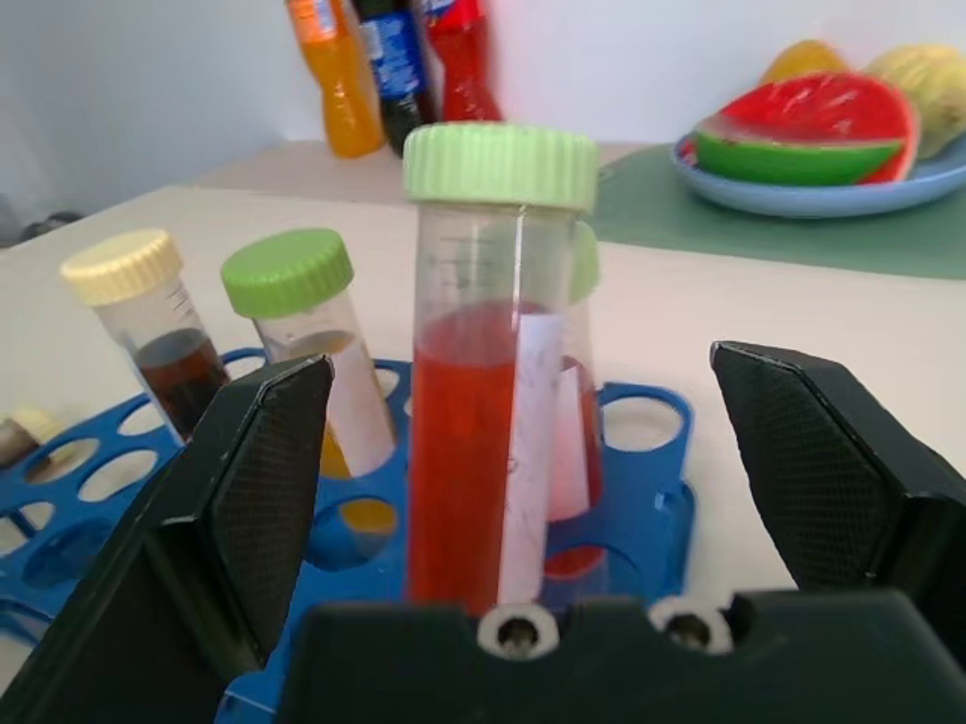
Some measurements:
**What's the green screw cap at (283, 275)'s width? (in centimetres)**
3

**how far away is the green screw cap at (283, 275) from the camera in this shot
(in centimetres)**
15

